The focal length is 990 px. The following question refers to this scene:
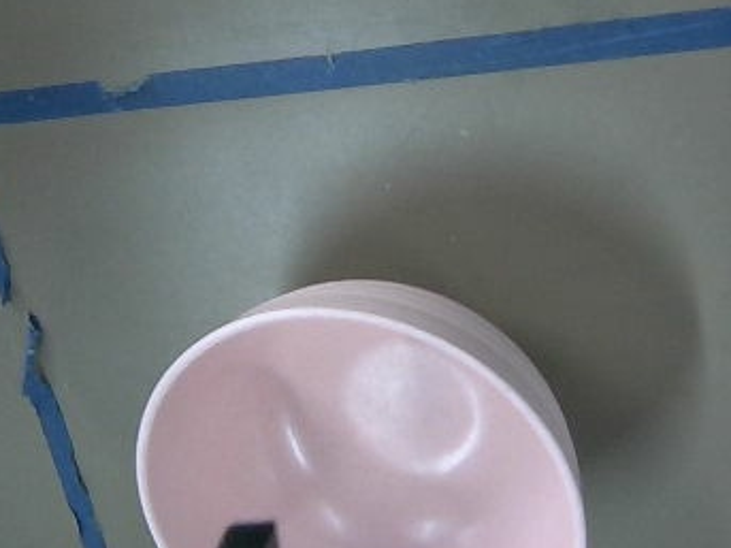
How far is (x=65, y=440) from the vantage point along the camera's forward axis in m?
0.356

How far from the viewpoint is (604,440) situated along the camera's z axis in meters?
0.293

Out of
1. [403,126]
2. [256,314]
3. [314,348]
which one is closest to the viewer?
[256,314]

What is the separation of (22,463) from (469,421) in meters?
0.169

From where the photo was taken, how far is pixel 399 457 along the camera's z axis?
0.309 meters

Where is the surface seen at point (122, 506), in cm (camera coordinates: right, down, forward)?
(-8.4, 8.1, 36.2)

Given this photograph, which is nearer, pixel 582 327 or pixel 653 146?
pixel 653 146

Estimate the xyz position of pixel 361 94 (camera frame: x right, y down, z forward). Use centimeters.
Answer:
(-0.1, -4.9, 26.8)

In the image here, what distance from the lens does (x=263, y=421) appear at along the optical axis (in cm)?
30.3

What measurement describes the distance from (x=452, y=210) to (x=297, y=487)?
0.102 metres

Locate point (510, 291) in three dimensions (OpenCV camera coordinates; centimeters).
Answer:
(4.1, 0.5, 28.1)

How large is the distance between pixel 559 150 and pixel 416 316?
0.196 ft

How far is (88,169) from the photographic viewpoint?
1.000 feet

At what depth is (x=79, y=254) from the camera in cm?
32.0

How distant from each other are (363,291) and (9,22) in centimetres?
13.1

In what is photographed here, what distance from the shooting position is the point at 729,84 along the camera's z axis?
237 millimetres

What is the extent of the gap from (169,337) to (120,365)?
22mm

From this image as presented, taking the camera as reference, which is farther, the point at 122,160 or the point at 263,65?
the point at 122,160

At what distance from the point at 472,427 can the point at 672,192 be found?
3.62 inches

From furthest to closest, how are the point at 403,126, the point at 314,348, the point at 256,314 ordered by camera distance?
1. the point at 314,348
2. the point at 403,126
3. the point at 256,314

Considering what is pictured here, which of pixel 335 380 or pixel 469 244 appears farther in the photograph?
pixel 335 380

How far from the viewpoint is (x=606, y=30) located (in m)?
0.240

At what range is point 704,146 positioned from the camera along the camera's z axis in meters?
0.245
